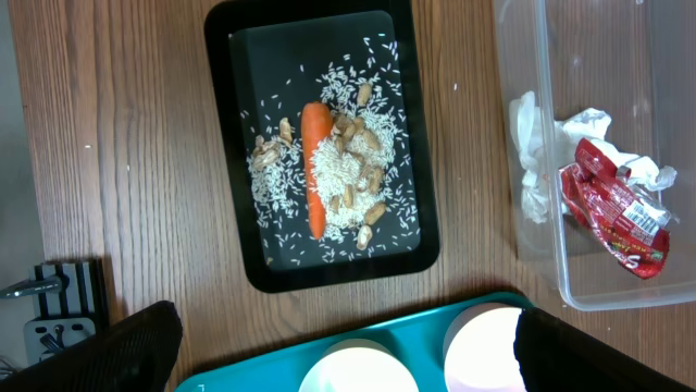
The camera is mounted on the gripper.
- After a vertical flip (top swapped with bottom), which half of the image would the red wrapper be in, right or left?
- Right
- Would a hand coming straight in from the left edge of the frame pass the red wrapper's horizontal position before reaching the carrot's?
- No
